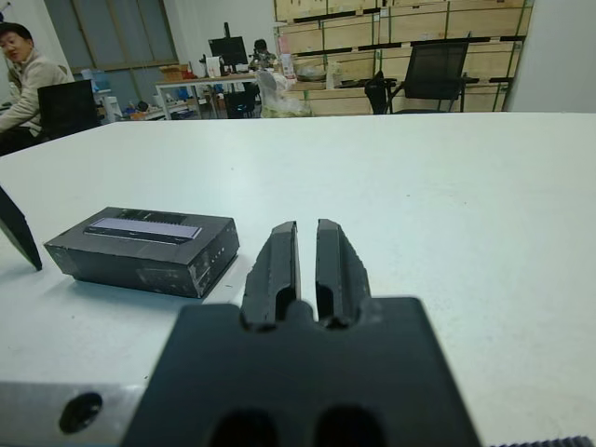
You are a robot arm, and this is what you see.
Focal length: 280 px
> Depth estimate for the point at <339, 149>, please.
42.0cm or so.
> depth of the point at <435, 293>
About 15.8cm.
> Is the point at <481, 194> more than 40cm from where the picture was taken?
Nope.
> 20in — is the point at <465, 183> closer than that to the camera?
Yep.
